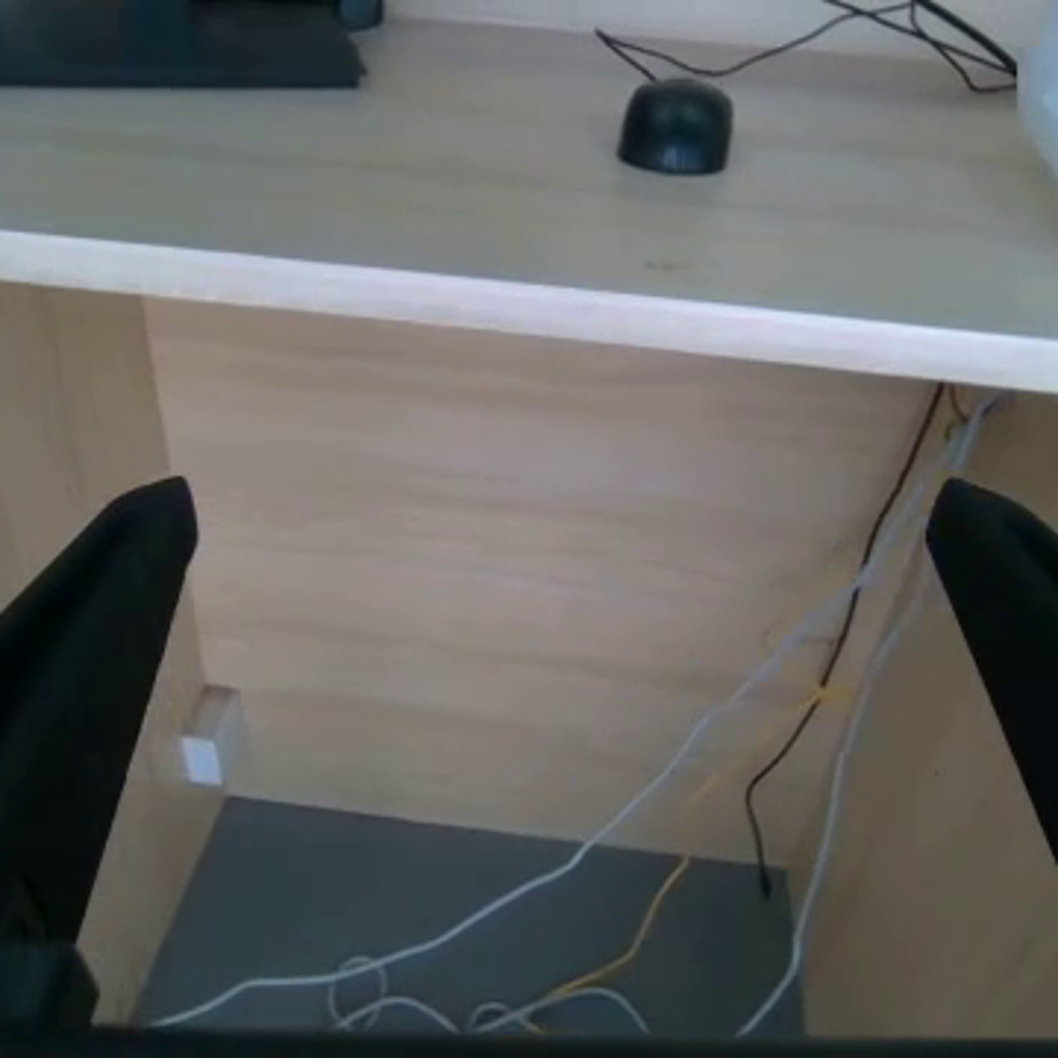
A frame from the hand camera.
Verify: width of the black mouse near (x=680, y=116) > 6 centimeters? nope
